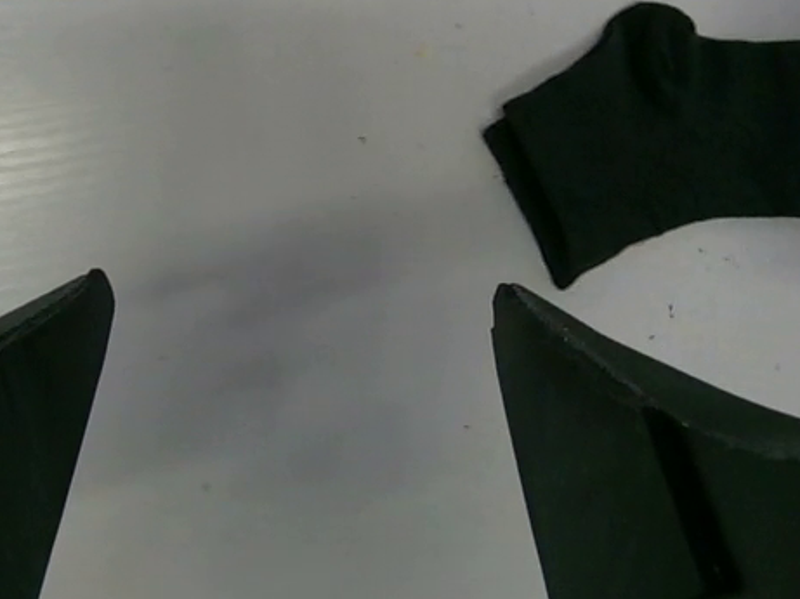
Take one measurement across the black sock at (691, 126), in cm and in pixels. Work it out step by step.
Actual size: about 10.2 cm
Opposite edges: (662, 5), (714, 216)
Size in pixels = sqrt((714 - 662)^2 + (216 - 5)^2) = 217 px
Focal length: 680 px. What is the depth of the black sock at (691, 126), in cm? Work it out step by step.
Depth = focal length * actual size / size in pixels = 680 * 10.2 / 217 = 32.0 cm
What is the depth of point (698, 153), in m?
0.316
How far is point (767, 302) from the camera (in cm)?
33.2
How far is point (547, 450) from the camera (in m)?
0.112
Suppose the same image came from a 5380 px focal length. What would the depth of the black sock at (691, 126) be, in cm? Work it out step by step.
Depth = focal length * actual size / size in pixels = 5380 * 10.2 / 217 = 252.9 cm
